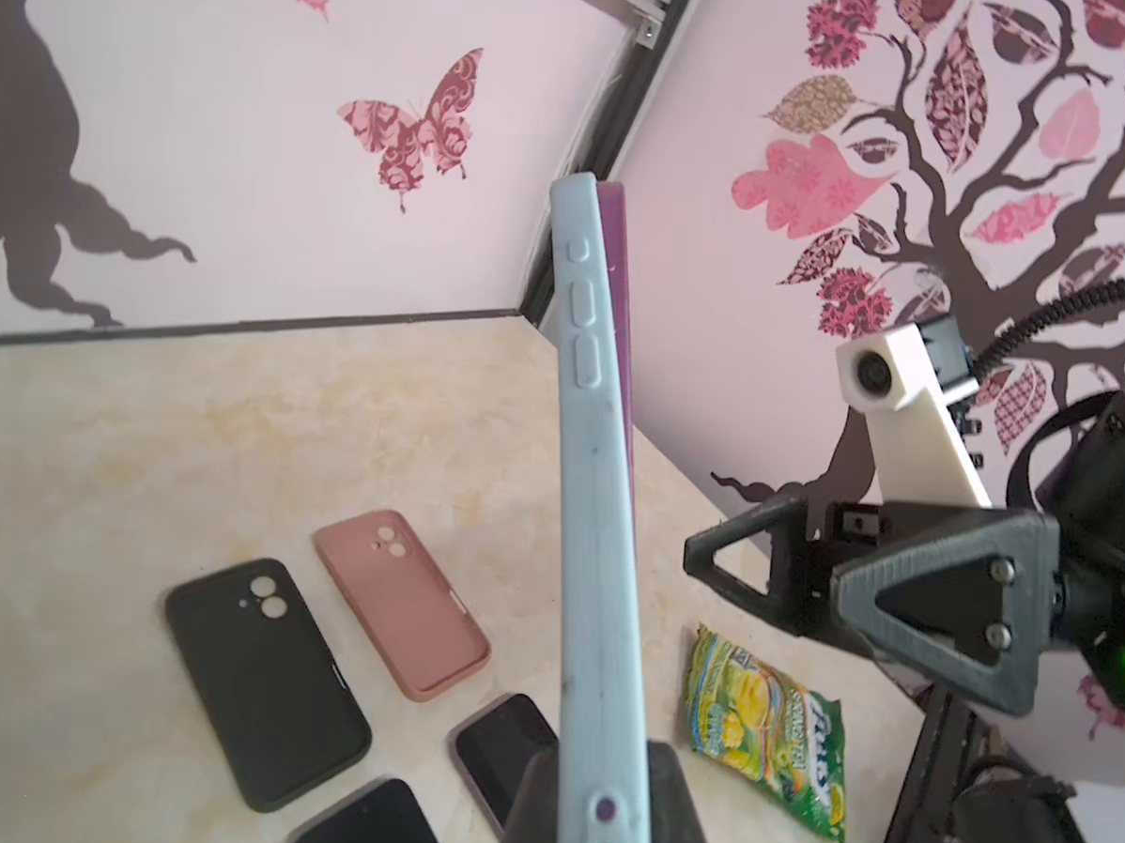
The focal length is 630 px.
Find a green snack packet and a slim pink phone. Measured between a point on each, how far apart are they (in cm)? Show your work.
Green snack packet: at (766, 725), depth ≈ 52.6 cm
Slim pink phone: at (423, 631), depth ≈ 47.0 cm
Offset across the image ≈ 28.6 cm
Depth offset = 52.6 - 47.0 = 5.6 cm
Total distance = √(offset across the image² + depth offset²) = √(28.6² + 5.6²) = 29.1 cm
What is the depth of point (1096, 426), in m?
0.285
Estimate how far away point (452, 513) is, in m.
0.577
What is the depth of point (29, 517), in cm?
40.1
